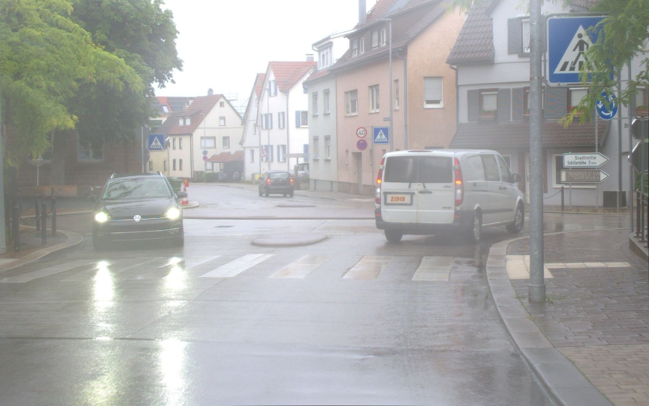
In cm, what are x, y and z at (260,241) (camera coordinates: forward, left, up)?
(2323, 124, -85)

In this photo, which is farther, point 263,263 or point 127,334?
point 263,263

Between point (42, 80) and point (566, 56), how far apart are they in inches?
519

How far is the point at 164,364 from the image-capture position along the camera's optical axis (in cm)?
929

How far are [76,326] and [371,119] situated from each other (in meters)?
50.6

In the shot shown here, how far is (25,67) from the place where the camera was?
23226 millimetres

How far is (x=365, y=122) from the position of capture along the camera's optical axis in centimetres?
6308

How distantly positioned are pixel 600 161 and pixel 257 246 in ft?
70.2

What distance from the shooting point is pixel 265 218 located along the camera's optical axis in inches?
1180

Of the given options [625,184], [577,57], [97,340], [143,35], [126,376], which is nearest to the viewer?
[126,376]

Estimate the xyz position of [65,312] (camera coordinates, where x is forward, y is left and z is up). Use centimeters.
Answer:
(1274, 283, -124)

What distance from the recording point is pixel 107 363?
30.3 feet

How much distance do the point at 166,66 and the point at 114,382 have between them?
133 ft

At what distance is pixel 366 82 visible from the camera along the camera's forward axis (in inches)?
2470

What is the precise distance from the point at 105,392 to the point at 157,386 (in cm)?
38

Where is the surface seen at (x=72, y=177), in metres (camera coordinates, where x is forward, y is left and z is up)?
(45.19, 9.76, 0.83)

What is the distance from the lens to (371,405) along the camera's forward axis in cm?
769

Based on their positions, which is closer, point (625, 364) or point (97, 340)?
point (625, 364)

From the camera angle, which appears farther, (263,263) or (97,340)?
(263,263)

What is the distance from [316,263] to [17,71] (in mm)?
8247

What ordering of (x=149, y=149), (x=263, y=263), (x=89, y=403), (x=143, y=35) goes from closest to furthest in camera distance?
(x=89, y=403) → (x=263, y=263) → (x=143, y=35) → (x=149, y=149)

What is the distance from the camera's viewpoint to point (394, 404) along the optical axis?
25.5ft

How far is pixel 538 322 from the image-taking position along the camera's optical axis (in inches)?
513
